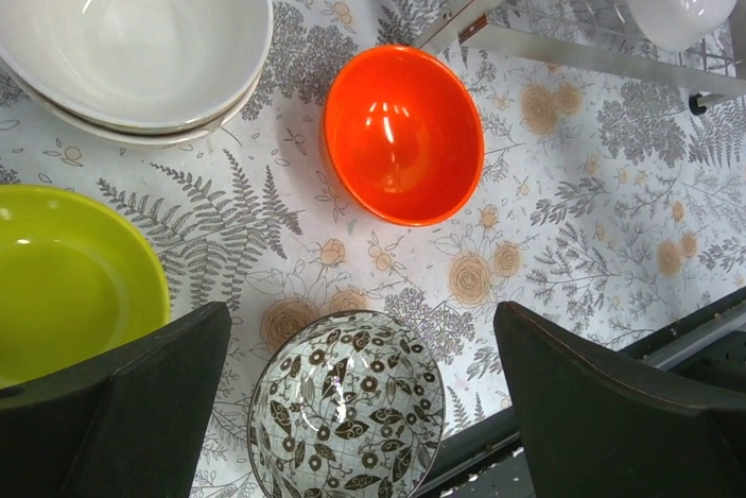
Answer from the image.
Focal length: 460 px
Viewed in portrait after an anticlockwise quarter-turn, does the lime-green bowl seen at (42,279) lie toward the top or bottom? bottom
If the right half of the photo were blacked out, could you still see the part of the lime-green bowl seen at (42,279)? yes
